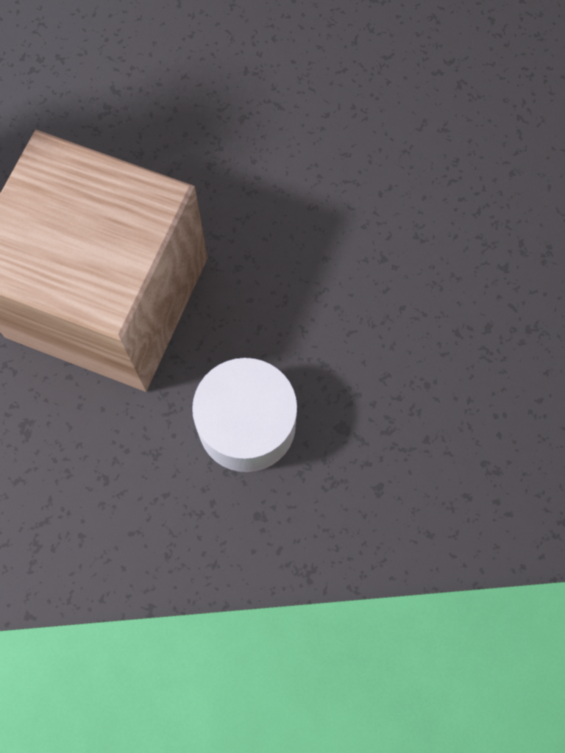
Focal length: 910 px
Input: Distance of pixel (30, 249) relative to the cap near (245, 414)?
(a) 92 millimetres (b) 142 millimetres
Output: a
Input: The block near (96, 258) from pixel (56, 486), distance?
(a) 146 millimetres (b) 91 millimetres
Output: b
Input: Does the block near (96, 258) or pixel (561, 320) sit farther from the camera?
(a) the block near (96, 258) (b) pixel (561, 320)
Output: b
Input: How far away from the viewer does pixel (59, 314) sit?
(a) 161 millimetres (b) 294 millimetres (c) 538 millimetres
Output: b
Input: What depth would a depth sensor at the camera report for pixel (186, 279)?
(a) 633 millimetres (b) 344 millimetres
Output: b
